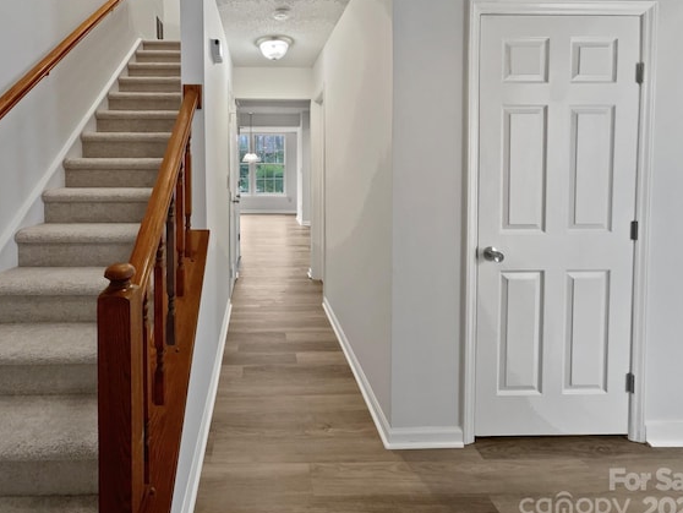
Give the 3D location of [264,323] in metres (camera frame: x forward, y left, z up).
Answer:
(5.13, 0.67, -0.59)

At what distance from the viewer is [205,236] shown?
3.02m

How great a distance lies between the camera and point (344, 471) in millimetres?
2564

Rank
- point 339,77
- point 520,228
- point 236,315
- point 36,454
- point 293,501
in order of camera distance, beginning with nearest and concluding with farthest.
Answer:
point 36,454
point 293,501
point 520,228
point 339,77
point 236,315

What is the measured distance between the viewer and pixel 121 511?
1.37 metres

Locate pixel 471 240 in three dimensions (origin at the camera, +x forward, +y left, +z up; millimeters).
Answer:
(2717, -612, 75)

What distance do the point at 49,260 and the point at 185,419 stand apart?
1.25 metres

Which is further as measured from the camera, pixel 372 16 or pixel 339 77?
pixel 339 77

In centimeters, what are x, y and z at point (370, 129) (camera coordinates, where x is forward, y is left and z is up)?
(325, -16, 72)

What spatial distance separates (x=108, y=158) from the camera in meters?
3.65

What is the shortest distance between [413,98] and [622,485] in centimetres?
191

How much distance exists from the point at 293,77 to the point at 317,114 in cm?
61

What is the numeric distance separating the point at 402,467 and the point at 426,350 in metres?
0.54

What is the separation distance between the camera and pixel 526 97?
2704mm

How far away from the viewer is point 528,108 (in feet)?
8.91

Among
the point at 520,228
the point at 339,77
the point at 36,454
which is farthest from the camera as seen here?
the point at 339,77

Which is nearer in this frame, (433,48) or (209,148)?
(433,48)

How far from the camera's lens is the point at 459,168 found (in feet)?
8.88

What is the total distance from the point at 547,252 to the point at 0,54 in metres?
2.71

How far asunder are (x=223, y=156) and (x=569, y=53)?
287 cm

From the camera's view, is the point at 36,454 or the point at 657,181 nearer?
the point at 36,454

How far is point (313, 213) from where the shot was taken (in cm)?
719

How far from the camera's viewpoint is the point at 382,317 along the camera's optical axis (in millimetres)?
2988
